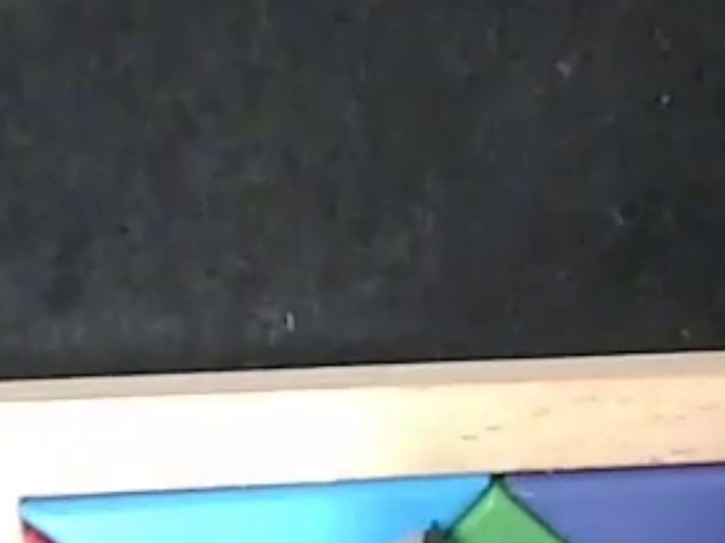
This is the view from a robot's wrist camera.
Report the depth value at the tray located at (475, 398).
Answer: About 0.115 m.
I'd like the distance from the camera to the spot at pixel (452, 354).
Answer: About 0.118 m.
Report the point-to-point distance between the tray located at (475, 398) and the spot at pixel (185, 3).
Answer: About 0.046 m.
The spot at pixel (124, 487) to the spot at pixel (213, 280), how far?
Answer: About 0.022 m.
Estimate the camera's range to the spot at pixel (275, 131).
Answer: About 0.116 m.
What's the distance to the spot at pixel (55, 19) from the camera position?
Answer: About 0.115 m.
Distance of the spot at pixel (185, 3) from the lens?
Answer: About 0.114 m.
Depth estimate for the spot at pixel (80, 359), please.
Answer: About 0.121 m.
